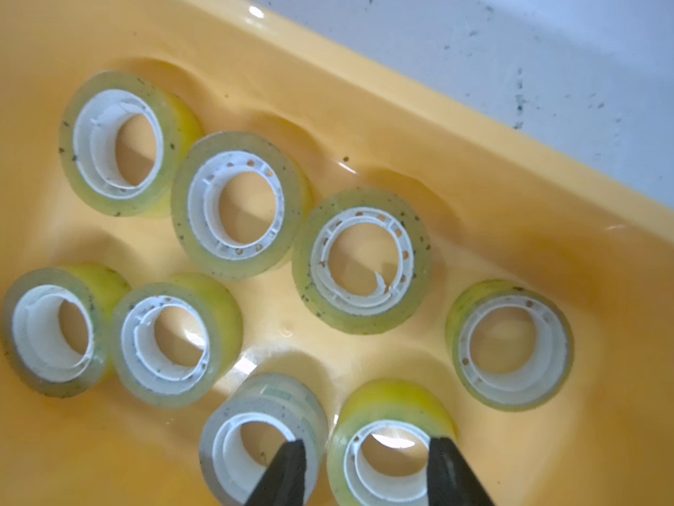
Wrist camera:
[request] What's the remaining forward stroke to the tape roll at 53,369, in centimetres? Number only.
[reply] 4.7
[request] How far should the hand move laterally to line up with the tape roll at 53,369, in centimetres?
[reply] 12.4 to the left
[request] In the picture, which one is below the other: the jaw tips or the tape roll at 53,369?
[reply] the jaw tips
